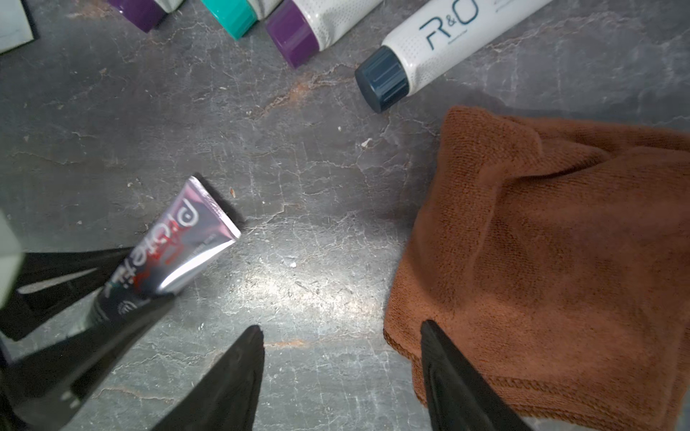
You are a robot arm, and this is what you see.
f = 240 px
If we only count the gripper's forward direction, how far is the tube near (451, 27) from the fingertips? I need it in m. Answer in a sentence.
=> The axial distance from the jaws to the tube near (451, 27) is 0.083 meters.
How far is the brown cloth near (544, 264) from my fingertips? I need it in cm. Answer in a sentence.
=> The brown cloth near (544, 264) sits 11.8 centimeters from the gripper's fingertips.
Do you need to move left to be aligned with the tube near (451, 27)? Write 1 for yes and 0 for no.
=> 0
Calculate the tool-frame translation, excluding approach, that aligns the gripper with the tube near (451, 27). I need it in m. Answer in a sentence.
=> The in-plane displacement from the gripper axis to the tube near (451, 27) amounts to 0.054 meters right and 0.110 meters up.
